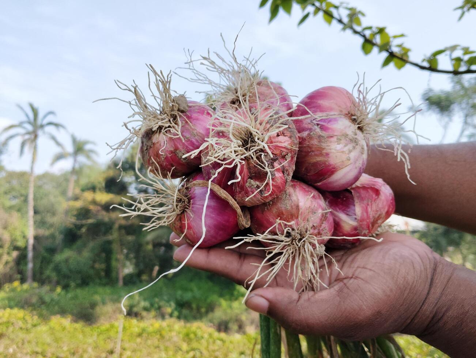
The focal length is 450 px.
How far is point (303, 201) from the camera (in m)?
0.271
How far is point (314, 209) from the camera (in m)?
0.274
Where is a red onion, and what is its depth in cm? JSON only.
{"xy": [187, 212], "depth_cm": 29.0}
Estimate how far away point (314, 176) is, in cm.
28.0
